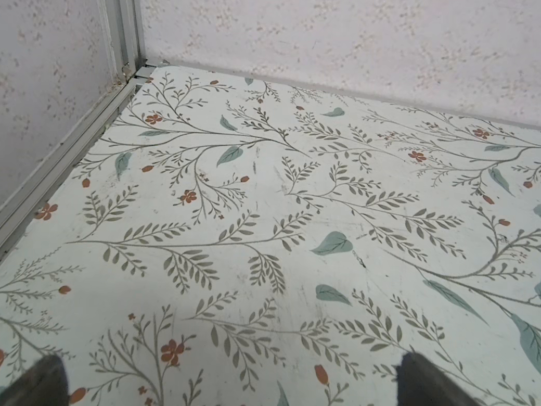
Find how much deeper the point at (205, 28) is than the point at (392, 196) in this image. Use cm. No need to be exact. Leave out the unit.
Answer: 12
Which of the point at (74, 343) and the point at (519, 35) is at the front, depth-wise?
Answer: point at (74, 343)
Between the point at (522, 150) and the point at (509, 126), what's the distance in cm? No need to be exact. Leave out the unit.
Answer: 4
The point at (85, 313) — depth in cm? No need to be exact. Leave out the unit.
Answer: 21
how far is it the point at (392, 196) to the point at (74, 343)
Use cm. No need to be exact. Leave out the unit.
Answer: 25
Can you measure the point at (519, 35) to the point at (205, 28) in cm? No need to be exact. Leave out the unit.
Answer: 35
